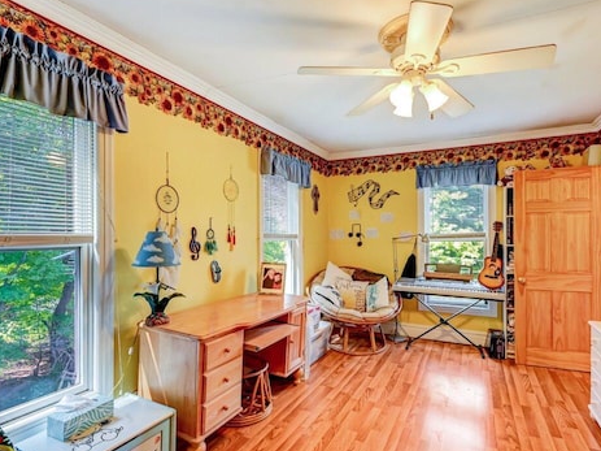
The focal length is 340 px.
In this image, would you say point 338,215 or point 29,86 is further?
point 338,215

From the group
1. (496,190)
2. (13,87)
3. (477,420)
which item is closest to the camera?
(13,87)

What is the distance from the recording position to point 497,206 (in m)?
3.70

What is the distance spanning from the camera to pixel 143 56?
2185 mm

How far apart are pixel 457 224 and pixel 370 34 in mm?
2750

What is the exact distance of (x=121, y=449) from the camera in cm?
154

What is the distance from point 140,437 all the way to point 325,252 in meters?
3.26

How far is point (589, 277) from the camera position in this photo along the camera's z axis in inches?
117

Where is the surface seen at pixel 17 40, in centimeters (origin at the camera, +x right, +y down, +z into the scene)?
(-126, -82, 161)

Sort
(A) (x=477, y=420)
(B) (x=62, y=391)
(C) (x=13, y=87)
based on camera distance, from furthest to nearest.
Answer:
(A) (x=477, y=420) > (B) (x=62, y=391) > (C) (x=13, y=87)

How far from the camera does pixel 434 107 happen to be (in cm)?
194

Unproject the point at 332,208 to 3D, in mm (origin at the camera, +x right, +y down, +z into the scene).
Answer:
(470, -229, 4718)

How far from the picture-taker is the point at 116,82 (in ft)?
6.58

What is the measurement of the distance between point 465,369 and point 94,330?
3081mm

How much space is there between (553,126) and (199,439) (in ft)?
13.7

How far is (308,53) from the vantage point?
213cm

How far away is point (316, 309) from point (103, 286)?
81.6 inches

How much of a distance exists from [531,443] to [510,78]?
2.44 m

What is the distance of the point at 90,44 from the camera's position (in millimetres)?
1953

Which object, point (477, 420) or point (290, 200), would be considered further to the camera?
point (290, 200)

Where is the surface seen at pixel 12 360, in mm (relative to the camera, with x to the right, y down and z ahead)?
(-1423, 674, 1735)

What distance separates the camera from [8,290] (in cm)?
173
